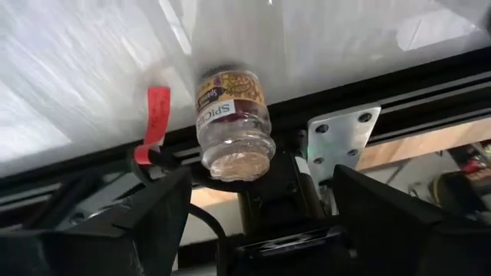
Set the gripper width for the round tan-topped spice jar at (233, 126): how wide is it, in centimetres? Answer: ~3.9 centimetres
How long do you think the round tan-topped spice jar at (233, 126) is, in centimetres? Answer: ~6.0 centimetres
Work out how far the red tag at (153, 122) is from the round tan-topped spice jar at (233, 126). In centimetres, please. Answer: ~5.7 centimetres
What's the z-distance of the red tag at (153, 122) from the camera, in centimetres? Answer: ~15.0 centimetres
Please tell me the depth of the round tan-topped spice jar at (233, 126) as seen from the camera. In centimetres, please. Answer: ~12.2 centimetres
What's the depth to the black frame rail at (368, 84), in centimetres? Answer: ~17.3 centimetres
